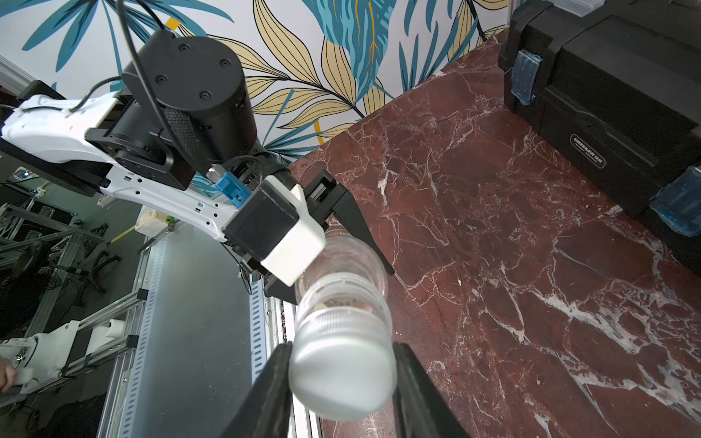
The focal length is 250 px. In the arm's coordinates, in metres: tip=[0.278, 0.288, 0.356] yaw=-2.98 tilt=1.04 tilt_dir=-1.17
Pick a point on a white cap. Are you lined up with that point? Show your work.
White cap: pixel (341, 364)
Where the gripper would land if it went straight down: (345, 355)
Gap right in the picture ≈ 0.006 m
Gap up in the picture ≈ -0.003 m
Picture right, in the arm's axes = (cos(yaw), sin(yaw)) = (cos(-2.98), sin(-2.98)) = (-0.987, -0.161)
Picture up, in the arm's axes = (-sin(yaw), cos(yaw)) = (0.161, -0.987)
Move = gap right · picture right + gap up · picture up = 0.006 · (-0.987, -0.161) + (-0.003) · (0.161, -0.987) = (-0.006, 0.002) m
Target = tip + move = (0.278, 0.288) + (-0.006, 0.002) = (0.272, 0.290) m
Length of the move = √((-0.006)² + 0.002²) = 0.006 m
Lined up (within 0.02 m)? 0.006 < 0.02, so yes
